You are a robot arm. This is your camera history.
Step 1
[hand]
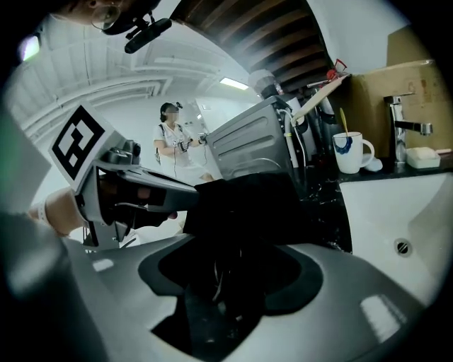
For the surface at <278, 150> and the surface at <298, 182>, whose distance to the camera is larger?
the surface at <278, 150>
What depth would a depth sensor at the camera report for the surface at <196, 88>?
208.0 cm
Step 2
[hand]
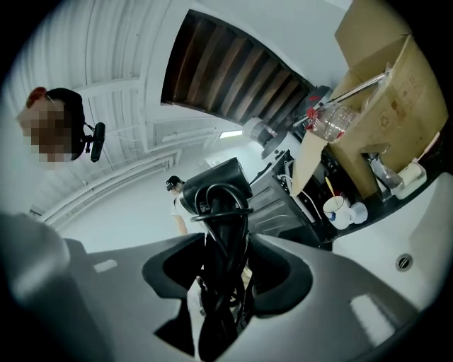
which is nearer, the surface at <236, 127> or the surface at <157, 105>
the surface at <157, 105>
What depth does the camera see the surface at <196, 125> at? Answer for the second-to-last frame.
210.6 cm
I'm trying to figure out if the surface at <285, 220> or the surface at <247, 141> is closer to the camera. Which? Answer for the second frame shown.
the surface at <285, 220>
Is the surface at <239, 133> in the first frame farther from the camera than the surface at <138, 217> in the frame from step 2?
no
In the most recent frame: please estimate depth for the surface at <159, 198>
179.8 cm
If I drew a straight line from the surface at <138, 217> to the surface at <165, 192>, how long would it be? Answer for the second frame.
68.5 cm
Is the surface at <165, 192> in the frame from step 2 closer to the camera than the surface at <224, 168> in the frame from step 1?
no
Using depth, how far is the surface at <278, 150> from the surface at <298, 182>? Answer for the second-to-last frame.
27.3 cm
